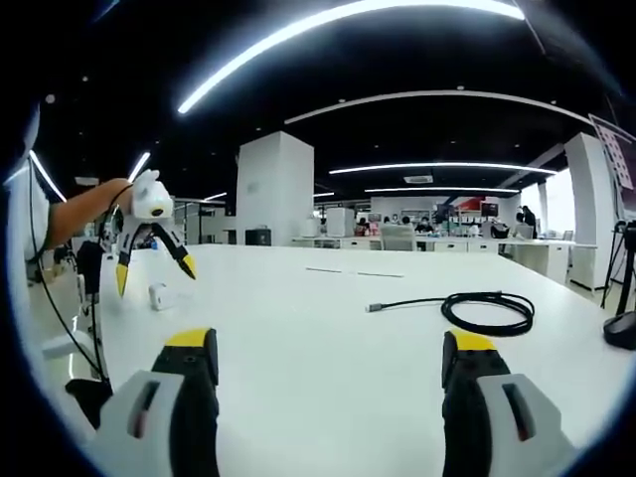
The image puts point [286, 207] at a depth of 3.41 m.
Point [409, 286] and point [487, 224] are 3.29 m apart.
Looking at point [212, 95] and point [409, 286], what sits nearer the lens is point [409, 286].
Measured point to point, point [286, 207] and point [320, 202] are 2.38 m apart.
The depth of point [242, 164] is 3.60 m.
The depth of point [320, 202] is 5.69 m.
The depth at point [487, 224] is 2.67 m.
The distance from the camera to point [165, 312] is 0.25 m.
